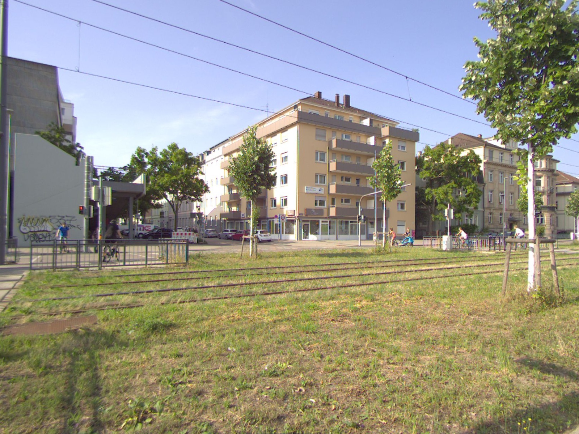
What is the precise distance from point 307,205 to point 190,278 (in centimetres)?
3493

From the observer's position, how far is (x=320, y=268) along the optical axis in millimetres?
12585

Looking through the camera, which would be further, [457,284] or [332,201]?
[332,201]

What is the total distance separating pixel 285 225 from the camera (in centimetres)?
4643

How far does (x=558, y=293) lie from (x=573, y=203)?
137 feet

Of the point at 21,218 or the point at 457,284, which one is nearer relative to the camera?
the point at 457,284

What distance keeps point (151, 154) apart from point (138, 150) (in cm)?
332

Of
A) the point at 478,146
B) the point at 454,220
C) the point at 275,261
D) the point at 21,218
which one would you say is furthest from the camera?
the point at 478,146

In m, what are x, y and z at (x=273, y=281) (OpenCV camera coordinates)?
(-0.44, 1.66, 9.58)

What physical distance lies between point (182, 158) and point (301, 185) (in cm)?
1478

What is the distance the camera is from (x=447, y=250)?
22.3m

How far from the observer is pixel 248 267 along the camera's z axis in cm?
1227

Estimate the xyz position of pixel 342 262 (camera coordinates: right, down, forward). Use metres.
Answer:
(2.22, 1.81, 14.88)

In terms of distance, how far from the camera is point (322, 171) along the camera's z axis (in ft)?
150

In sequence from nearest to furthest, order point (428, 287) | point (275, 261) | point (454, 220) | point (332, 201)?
point (428, 287) < point (275, 261) < point (332, 201) < point (454, 220)

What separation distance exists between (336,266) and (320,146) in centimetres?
3421

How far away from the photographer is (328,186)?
149 ft

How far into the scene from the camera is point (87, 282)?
8.64 m

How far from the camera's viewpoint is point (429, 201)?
58.9 m

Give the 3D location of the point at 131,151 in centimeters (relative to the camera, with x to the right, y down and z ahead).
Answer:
(-1566, -624, 3504)

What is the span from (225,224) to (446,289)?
57.1m

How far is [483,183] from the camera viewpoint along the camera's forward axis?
2564 inches

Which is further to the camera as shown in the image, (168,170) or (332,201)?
(332,201)
